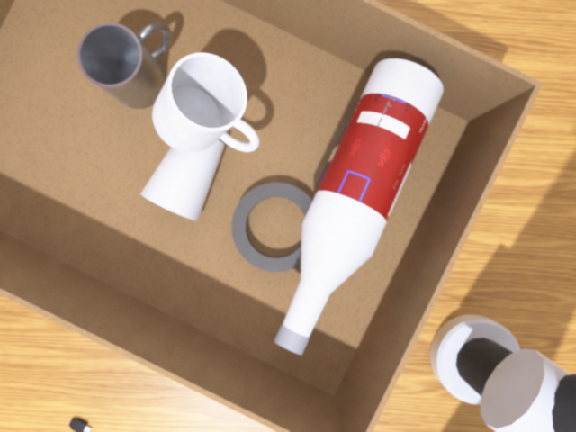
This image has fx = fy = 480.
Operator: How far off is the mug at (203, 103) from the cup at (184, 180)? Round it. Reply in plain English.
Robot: 4 in or so.
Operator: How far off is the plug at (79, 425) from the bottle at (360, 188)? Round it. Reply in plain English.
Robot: 18 in or so.
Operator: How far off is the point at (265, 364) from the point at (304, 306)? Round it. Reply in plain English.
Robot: 7 in or so.
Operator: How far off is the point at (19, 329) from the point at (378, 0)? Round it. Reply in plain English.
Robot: 25 in or so.
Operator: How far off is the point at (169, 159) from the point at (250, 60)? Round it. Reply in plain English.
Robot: 7 in or so.
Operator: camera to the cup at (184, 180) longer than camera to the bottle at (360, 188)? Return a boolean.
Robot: true
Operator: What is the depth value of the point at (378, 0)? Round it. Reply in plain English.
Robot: The depth is 24 in.
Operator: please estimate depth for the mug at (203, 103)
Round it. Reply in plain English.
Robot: Looks like 22 in.
